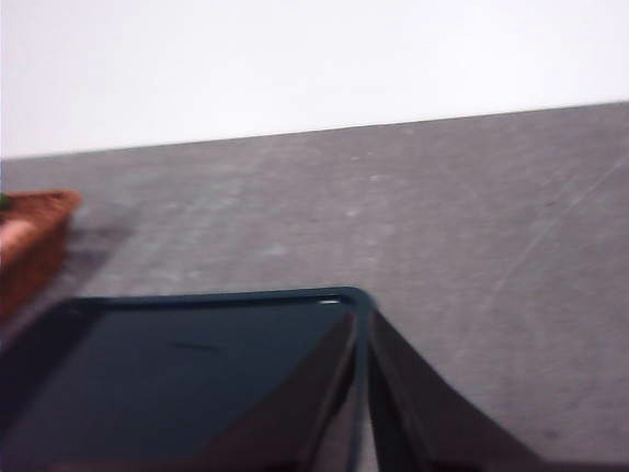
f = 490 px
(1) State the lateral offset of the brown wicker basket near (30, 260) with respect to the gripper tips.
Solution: left by 27.5 cm
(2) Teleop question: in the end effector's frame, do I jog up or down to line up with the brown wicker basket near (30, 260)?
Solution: down
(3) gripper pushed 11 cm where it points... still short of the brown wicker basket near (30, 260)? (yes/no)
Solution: yes
